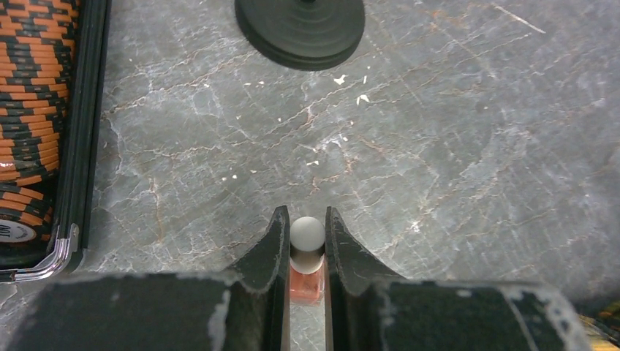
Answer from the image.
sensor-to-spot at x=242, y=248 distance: 0.211 m
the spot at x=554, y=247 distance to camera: 0.274 m
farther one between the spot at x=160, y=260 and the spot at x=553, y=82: The spot at x=553, y=82
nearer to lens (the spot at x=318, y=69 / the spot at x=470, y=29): The spot at x=318, y=69
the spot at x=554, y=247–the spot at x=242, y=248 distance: 0.266 m
